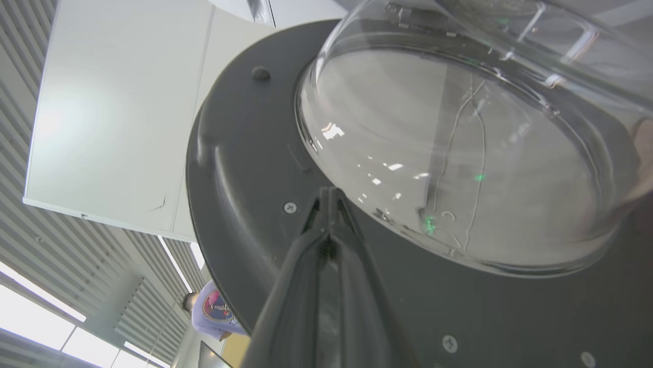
how far is the spot at (167, 107) from the spot at (116, 156) in real life
Answer: ~268 mm.
is the spot at (119, 151) closer than 380 mm to the camera
Reply YES or NO.
Answer: NO.
The spot at (116, 156) is less than 2100 mm from camera, true? Reply YES or NO.
Answer: YES.
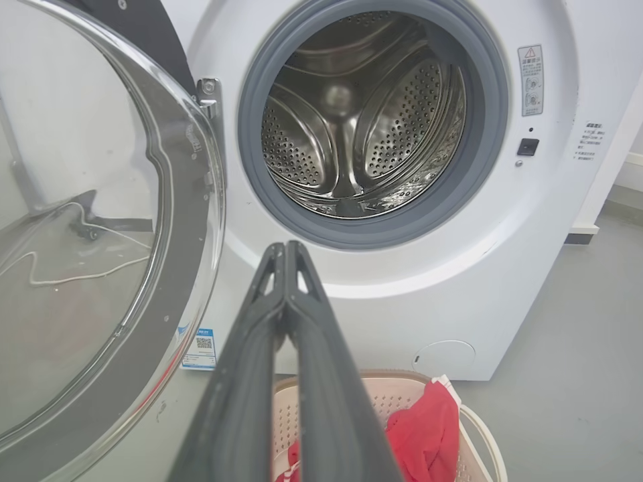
how far is the spot at (316, 244) from the spot at (180, 23) in real life
Answer: ~332 mm.
is the spot at (466, 357) closer than 1000 mm to the camera
Reply YES or NO.
Answer: YES.
The spot at (631, 406) is less than 300 mm from camera, true? Reply YES or NO.
Answer: NO.
